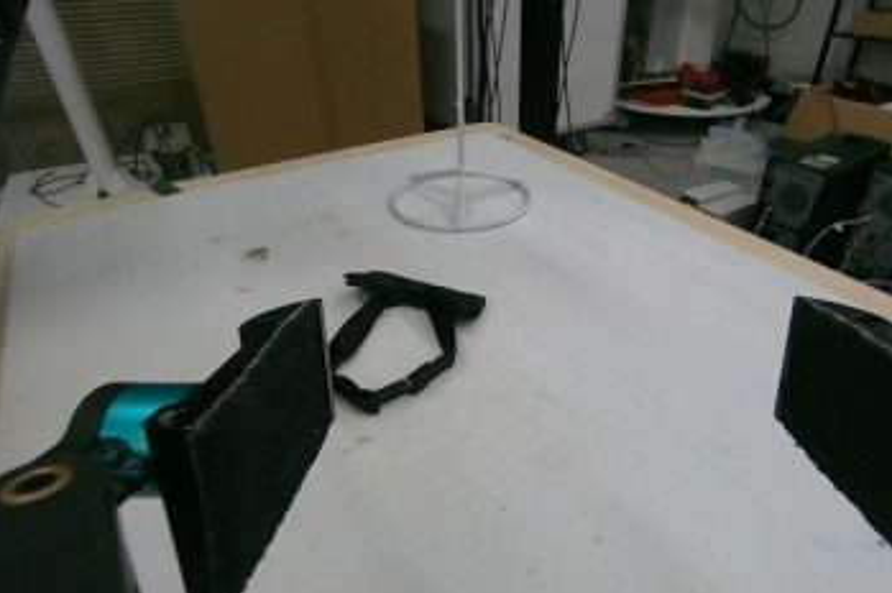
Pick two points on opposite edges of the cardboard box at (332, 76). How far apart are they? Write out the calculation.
Real span: about 73.3 cm
Edges: (197, 86), (417, 71)
Span in pixels = sqrt((417 - 197)^2 + (86 - 71)^2) = 221 px
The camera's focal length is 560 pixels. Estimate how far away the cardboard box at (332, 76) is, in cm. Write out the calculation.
Distance from the camera = focal length * real span / span in pixels = 560 * 73.3 / 221 = 185.7 cm
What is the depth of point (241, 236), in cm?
48.5
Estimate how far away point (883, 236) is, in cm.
148.9
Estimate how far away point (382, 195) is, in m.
0.557
